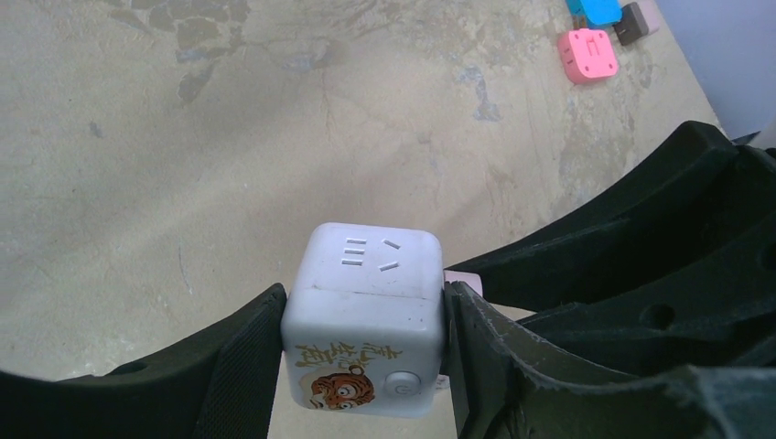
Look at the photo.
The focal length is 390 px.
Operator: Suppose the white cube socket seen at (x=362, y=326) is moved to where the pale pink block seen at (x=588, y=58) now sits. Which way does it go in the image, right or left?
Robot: right
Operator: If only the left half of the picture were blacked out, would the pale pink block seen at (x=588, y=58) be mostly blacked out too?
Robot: no
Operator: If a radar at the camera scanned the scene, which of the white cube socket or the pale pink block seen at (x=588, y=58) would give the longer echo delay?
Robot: the pale pink block
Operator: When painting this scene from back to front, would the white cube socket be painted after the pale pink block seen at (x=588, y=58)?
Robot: yes
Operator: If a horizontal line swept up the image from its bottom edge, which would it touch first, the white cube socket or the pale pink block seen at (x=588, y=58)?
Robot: the white cube socket
